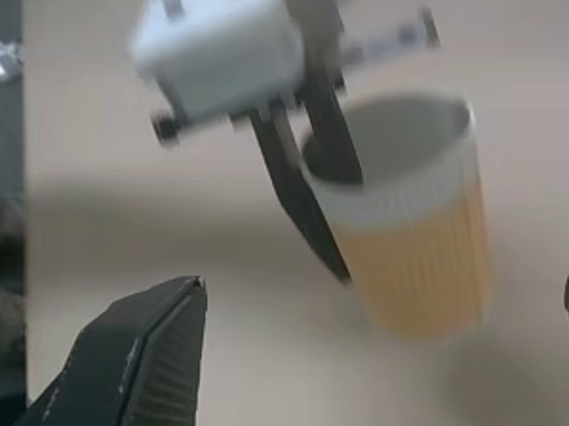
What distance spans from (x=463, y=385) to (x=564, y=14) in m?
0.307

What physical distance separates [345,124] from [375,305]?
0.089m

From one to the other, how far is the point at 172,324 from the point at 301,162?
0.200 meters

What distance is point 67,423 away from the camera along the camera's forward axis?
68mm

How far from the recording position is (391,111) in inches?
11.39

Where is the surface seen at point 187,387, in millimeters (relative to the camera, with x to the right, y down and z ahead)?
(-12, 21, 91)

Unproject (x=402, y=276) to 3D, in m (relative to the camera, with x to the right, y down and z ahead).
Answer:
(0.047, 0.025, 0.296)

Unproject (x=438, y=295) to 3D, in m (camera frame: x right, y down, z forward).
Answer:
(0.063, 0.034, 0.307)

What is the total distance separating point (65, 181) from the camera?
444 mm

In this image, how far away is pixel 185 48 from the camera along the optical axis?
0.217 metres

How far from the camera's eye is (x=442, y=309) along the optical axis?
0.314 metres

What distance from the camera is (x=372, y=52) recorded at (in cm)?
26.4

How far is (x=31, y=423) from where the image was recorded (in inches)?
2.69

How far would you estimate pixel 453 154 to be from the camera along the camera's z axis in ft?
0.863

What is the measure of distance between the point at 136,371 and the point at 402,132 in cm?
23.1

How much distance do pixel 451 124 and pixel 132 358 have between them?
0.230 meters

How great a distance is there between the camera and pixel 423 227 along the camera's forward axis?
0.276 m
